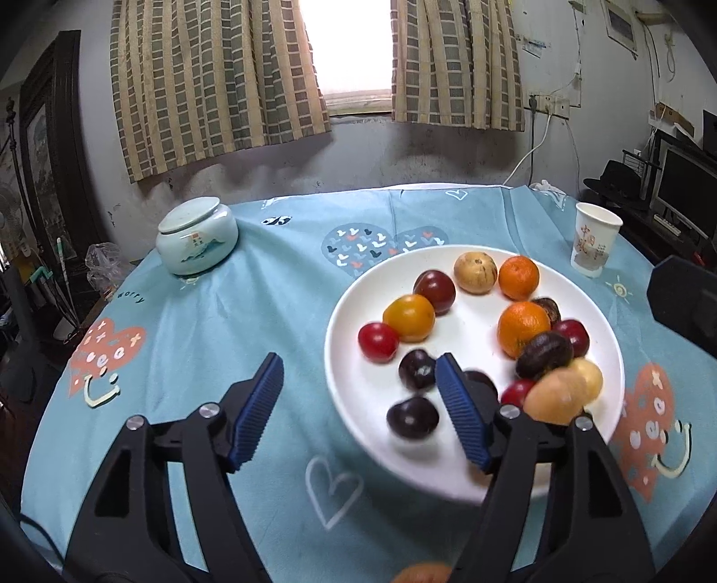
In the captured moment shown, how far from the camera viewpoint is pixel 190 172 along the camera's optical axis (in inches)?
35.27

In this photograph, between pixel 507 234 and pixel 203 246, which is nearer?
pixel 203 246

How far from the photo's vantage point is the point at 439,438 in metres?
0.157

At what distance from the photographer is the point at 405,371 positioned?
0.602 feet

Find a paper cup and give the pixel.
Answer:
[595, 245]

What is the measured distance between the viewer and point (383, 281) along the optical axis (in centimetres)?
26.5

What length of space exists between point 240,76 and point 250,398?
88.3 centimetres

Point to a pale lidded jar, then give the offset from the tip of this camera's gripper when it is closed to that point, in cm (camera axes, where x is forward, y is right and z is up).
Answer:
(196, 236), offset (19.6, -22.1, 10.0)

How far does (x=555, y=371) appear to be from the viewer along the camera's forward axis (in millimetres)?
117

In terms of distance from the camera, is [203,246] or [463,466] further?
[203,246]

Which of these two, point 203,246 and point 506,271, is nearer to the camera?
point 506,271

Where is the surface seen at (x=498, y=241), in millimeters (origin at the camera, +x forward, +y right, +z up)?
(349, 197, 59)

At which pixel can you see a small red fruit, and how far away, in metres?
(378, 342), 0.202 metres

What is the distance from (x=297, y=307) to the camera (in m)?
0.278

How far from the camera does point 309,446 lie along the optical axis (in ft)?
0.543

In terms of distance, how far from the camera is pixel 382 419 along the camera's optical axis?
16.8cm

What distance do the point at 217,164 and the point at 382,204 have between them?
80.7 cm

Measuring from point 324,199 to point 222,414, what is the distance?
0.468 meters

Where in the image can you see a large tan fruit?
(555, 397)

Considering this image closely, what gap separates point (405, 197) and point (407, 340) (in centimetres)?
31.5

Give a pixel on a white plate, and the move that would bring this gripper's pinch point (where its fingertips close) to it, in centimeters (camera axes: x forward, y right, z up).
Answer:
[474, 314], offset (11.7, 11.2, 0.6)

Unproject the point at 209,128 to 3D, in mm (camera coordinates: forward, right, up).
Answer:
(704, -488, 511)
